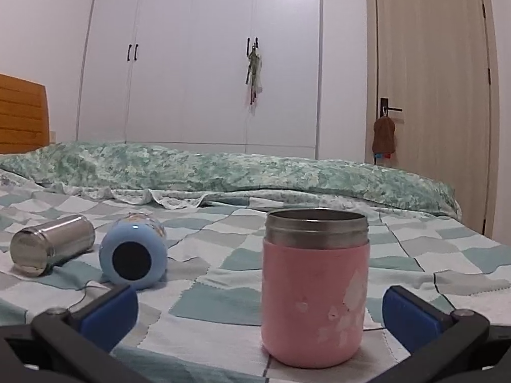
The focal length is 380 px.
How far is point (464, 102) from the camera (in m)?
2.161
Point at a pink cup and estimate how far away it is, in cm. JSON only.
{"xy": [315, 250], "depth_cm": 25.1}
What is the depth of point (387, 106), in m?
2.237
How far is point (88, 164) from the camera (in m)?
1.318
